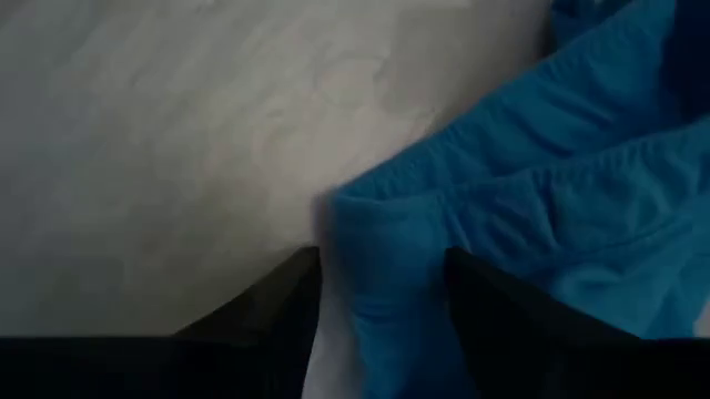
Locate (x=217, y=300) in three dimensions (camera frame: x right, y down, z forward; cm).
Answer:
(-3.9, 2.7, 9.9)

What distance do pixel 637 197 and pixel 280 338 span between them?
119 millimetres

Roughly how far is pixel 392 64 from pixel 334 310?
8.4 centimetres

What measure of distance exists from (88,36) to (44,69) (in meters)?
0.013

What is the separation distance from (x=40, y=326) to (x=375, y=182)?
9.4 centimetres

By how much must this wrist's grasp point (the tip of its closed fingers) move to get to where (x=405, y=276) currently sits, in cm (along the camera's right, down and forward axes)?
(0.4, 0.3, 0.1)

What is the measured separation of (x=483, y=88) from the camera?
0.138m

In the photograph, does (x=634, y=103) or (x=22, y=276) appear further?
(x=634, y=103)

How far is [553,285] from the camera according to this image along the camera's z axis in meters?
0.112

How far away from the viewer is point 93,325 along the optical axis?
8.8cm

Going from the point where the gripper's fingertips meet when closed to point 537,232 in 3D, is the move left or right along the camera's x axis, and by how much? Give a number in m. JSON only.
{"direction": "right", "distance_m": 0.048}

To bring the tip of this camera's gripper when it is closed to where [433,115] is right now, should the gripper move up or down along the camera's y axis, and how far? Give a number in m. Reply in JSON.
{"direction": "up", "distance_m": 0.050}

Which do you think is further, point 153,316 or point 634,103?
point 634,103

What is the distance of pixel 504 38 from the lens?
143mm

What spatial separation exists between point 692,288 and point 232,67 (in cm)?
18.5

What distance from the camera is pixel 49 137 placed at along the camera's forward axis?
0.087 m

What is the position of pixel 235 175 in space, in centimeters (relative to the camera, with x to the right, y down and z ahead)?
(-3.5, -0.8, 10.3)

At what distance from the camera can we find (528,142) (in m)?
0.126

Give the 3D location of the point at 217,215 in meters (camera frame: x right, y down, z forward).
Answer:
(-0.039, 0.003, 0.100)

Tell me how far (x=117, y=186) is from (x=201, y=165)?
21 millimetres

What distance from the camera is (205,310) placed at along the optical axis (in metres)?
0.098

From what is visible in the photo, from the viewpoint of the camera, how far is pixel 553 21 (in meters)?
0.153

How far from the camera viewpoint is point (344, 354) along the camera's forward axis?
0.112 metres

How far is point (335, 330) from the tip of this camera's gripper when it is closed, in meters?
0.027
